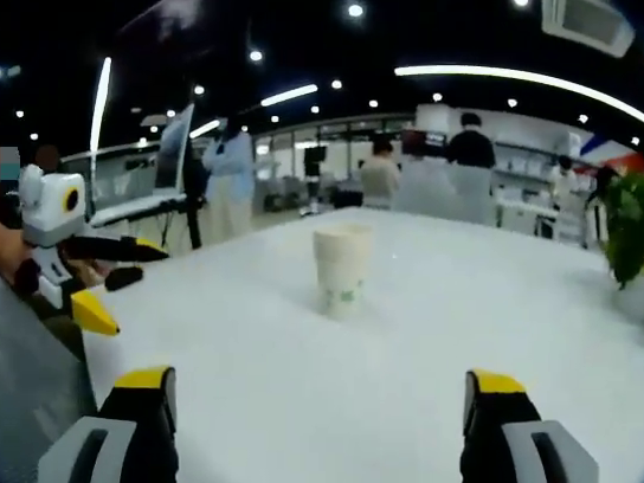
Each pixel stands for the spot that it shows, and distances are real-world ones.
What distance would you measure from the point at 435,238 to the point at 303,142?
5.315 metres

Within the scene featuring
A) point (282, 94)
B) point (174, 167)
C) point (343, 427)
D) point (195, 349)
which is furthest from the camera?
point (282, 94)

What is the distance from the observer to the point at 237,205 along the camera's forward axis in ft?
6.718

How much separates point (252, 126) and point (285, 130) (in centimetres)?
80.6

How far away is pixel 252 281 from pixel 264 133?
566.8 centimetres

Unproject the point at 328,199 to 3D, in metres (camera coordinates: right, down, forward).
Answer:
(0.142, -0.901, 5.333)

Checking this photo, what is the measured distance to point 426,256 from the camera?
54.9 cm

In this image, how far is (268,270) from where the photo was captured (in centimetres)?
48.0

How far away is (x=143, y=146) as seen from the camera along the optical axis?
14.950ft

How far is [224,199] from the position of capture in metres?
2.013

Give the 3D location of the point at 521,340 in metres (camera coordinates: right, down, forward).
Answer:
(0.259, 0.120, 0.228)

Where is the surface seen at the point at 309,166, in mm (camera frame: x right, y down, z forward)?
(-243, -1520, 4912)

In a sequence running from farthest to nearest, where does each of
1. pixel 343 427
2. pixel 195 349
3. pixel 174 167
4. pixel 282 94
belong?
pixel 282 94 > pixel 174 167 > pixel 195 349 > pixel 343 427

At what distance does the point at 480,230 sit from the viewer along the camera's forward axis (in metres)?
0.831

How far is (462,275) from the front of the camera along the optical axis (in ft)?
1.436

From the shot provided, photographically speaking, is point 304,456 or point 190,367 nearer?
point 304,456

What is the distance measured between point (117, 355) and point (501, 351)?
0.467 m

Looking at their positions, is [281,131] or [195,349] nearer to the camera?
[195,349]

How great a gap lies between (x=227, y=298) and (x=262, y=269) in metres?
0.126

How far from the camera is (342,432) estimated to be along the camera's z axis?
0.498 feet

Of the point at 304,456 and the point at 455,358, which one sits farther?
the point at 455,358

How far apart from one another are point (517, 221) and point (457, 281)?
2.482 m

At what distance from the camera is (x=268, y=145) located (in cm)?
539.8
